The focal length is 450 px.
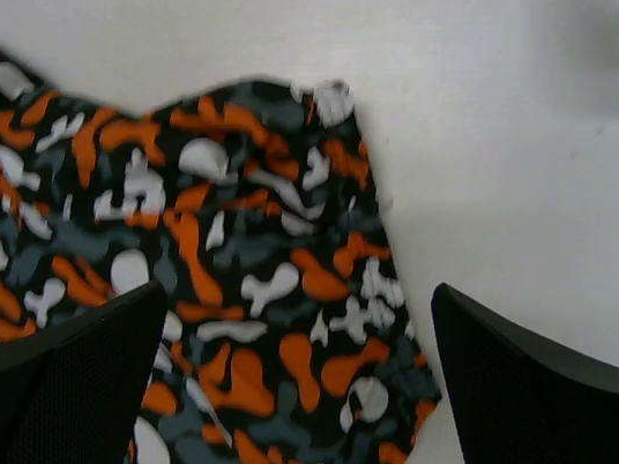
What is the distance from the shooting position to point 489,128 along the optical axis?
0.311 meters

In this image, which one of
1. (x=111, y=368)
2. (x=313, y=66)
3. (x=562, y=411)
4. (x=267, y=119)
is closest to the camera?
(x=562, y=411)

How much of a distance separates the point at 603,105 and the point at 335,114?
0.177 metres

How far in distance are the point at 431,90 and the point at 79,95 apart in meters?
0.289

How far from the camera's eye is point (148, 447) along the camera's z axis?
359 millimetres

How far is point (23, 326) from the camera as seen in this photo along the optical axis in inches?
14.05

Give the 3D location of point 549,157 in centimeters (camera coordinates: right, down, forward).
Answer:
(16.3, -5.1, 30.3)

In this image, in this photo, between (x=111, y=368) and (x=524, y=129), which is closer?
(x=111, y=368)

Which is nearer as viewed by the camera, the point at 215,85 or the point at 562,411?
the point at 562,411

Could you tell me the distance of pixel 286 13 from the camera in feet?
1.107

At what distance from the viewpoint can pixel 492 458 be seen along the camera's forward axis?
0.098 metres

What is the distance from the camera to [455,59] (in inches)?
12.29

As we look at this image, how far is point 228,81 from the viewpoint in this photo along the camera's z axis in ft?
1.156

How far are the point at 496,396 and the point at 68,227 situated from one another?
326 millimetres

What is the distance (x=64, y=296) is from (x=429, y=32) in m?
0.330

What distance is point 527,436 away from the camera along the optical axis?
0.081 m

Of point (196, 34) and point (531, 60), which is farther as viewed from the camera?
point (196, 34)

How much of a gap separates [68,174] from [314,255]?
188 mm

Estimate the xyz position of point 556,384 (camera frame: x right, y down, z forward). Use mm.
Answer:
(40, 25, 72)

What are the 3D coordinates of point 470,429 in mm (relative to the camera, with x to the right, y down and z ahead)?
(41, 50, 112)

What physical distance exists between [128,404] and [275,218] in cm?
19.6

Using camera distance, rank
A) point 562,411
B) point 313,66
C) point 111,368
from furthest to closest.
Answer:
point 313,66 > point 111,368 > point 562,411

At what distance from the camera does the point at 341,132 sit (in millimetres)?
302
